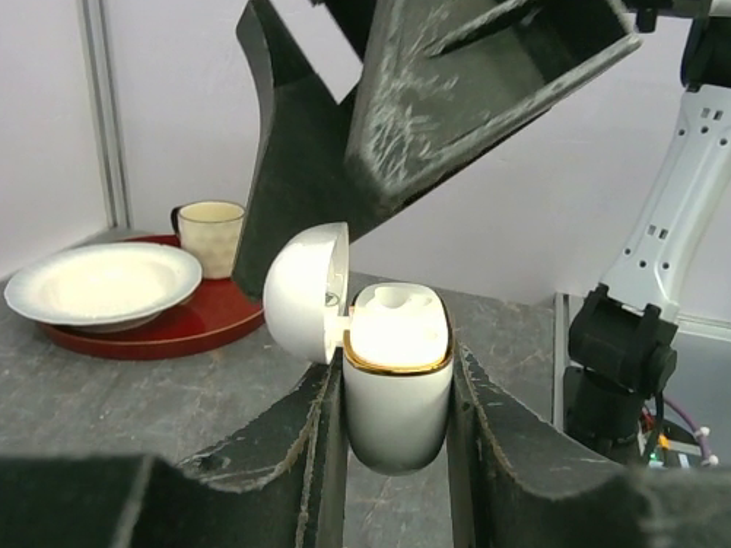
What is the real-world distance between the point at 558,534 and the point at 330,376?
3.00 inches

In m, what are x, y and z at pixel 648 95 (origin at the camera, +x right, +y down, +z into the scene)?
(0.354, -0.224, 0.690)

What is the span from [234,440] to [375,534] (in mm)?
391

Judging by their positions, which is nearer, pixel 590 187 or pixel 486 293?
pixel 590 187

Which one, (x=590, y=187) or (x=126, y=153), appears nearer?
(x=590, y=187)

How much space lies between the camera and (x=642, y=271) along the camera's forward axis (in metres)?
0.463

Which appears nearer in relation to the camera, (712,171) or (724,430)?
(712,171)

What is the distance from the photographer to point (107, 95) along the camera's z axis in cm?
90.5

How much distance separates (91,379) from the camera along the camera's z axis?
59.2 cm

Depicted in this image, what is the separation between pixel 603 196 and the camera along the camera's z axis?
75.2 centimetres

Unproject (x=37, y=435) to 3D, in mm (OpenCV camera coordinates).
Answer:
(-287, 142, 517)

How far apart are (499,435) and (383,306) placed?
4.1 centimetres

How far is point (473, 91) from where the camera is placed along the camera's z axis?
0.126 meters

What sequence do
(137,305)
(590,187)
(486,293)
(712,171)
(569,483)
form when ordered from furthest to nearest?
(486,293) → (590,187) → (137,305) → (712,171) → (569,483)

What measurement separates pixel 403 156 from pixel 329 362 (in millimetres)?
47

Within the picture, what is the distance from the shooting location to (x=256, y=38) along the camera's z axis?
0.226 m

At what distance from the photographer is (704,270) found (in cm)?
74.7

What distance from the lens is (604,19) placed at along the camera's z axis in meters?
0.134

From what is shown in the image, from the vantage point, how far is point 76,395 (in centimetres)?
56.7

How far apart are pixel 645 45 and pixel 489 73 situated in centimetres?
66.4

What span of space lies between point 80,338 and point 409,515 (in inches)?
15.44

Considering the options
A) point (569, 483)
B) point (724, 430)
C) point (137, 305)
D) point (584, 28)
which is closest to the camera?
point (569, 483)

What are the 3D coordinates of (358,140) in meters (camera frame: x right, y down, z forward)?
(-0.001, -0.026, 0.113)
